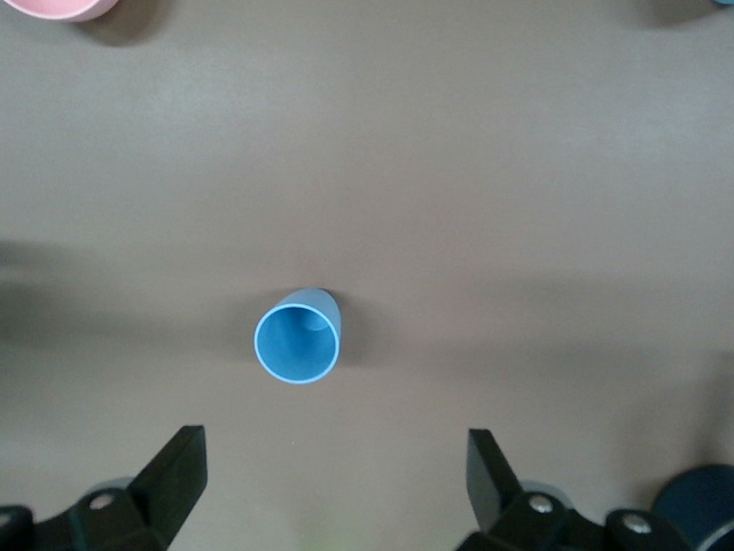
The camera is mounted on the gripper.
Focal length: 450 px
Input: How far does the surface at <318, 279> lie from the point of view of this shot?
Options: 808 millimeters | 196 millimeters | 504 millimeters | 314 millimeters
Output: 504 millimeters
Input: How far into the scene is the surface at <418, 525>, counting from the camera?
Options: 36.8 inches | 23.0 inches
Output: 23.0 inches
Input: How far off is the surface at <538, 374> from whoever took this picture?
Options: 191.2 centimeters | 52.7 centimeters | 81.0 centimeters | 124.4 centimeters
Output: 52.7 centimeters
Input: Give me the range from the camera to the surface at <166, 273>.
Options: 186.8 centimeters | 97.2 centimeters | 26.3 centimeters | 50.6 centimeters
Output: 50.6 centimeters
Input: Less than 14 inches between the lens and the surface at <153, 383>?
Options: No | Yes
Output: No
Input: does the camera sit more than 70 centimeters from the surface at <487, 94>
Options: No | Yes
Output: No
